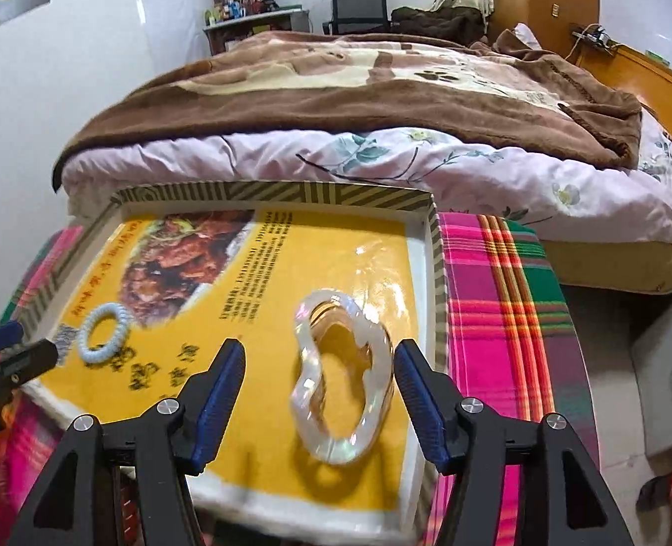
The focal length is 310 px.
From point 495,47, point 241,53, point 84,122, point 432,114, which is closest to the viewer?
point 432,114

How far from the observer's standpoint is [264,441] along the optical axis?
0.145m

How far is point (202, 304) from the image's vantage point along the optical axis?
0.203 m

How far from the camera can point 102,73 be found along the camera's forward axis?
0.969 meters

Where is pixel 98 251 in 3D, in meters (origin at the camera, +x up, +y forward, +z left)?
(0.022, 0.251, 0.249)

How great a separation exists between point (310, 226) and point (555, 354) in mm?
216

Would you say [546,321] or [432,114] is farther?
[432,114]

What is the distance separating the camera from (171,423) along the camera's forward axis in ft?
0.212

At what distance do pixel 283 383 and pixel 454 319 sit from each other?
0.384ft

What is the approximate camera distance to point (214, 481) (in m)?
0.128

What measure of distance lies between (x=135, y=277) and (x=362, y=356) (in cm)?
19.9

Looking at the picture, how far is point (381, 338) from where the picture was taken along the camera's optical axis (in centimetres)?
13.9

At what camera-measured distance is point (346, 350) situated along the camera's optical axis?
18.0 centimetres

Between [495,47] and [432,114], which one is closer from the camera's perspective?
[432,114]

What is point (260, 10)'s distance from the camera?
172.1 centimetres

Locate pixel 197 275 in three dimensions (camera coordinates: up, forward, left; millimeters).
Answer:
(-2, 221, 107)

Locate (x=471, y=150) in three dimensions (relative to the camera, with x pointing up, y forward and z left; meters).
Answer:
(0.194, 0.428, -0.219)

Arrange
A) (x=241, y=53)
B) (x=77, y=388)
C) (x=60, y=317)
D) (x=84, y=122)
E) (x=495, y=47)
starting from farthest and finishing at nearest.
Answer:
1. (x=495, y=47)
2. (x=84, y=122)
3. (x=241, y=53)
4. (x=60, y=317)
5. (x=77, y=388)

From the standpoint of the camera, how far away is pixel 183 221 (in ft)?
0.884

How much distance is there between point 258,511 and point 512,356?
17.7cm

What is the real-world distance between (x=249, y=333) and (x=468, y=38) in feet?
7.766

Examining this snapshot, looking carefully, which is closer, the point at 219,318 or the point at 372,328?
the point at 372,328

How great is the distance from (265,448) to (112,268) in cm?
22.0
